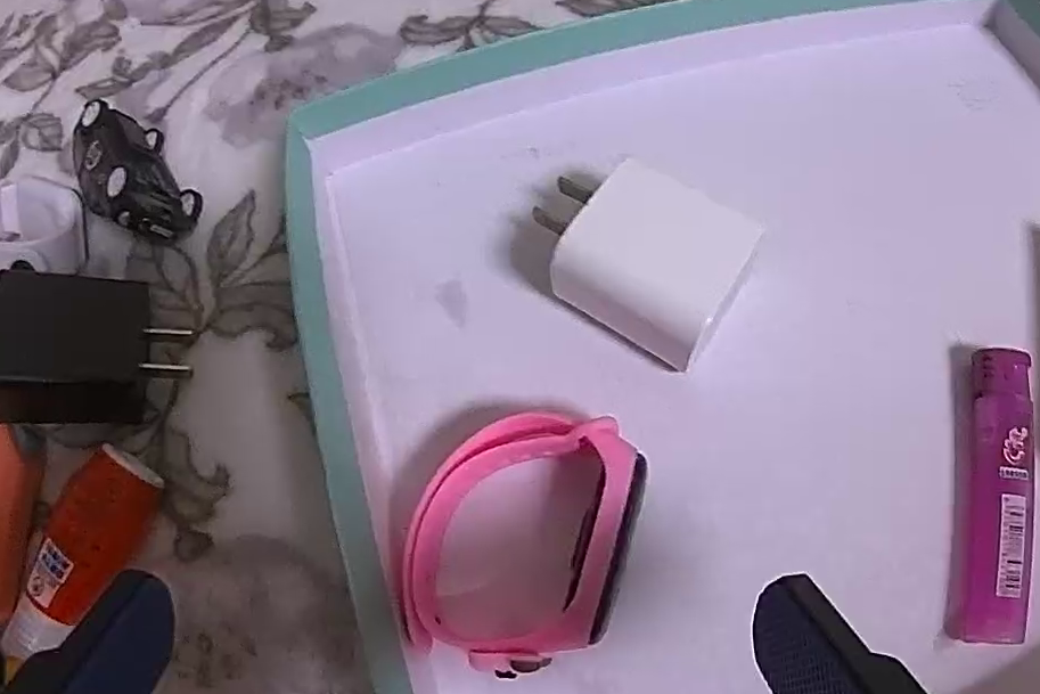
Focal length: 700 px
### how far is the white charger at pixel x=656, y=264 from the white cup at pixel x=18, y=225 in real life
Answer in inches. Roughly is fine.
Best guess: 9 in.

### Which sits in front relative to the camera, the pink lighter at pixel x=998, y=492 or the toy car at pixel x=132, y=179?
I'd say the pink lighter.

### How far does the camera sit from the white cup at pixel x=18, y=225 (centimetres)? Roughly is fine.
Around 23 cm.

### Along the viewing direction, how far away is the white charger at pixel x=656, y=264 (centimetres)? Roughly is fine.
16 cm or so.

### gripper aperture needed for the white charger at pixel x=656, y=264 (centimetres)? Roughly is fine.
It's about 4 cm across.

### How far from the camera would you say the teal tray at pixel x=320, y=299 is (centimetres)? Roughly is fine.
Its depth is about 18 cm.

